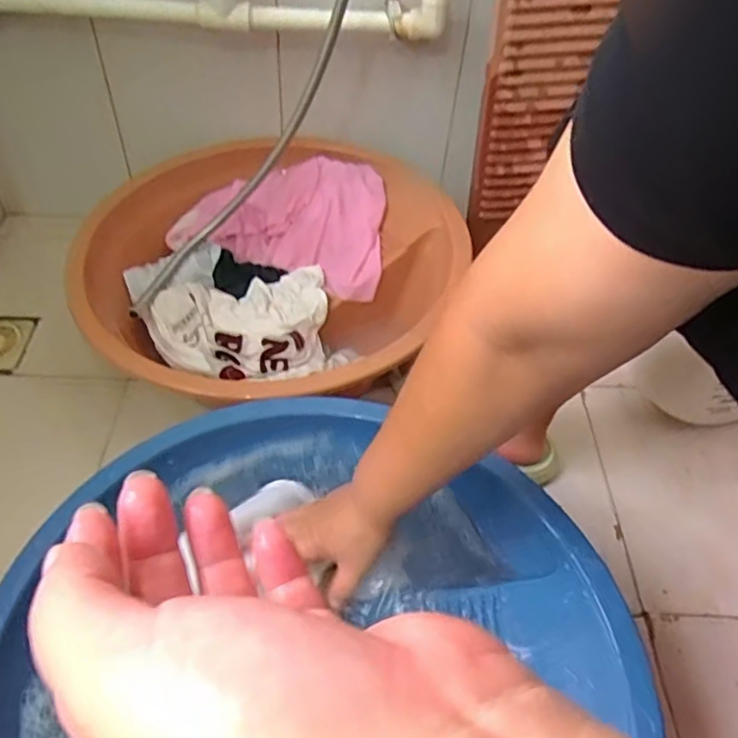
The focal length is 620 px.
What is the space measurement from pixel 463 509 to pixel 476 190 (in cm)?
48.5

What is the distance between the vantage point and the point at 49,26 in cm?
82.6

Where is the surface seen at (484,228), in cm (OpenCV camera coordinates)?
(15.9, -19.5, 89.9)

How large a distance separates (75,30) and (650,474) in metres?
0.94

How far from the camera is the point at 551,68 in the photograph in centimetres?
78.9

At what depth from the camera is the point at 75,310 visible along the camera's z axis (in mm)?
682

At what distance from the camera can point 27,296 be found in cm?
93.6

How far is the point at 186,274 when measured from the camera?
81.8 centimetres

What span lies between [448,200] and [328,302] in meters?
0.32

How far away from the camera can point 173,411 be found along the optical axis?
790mm

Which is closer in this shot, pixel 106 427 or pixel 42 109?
pixel 106 427

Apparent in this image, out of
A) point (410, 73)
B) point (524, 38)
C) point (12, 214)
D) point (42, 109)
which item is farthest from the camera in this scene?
point (12, 214)

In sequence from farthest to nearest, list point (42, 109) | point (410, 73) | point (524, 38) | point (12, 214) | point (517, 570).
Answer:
point (12, 214)
point (42, 109)
point (410, 73)
point (524, 38)
point (517, 570)

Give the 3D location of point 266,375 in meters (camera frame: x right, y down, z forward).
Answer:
(-0.125, 0.009, 0.745)

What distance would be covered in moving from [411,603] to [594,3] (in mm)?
698

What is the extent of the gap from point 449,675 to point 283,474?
52.3 centimetres

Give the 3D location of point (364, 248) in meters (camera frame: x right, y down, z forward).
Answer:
(-0.008, -0.157, 0.828)

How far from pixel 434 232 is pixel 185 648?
777 mm

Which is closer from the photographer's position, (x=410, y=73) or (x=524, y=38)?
(x=524, y=38)

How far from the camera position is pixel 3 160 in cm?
99.9

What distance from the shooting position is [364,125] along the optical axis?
2.888ft

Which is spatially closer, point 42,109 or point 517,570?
point 517,570

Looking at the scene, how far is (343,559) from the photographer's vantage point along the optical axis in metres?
0.51
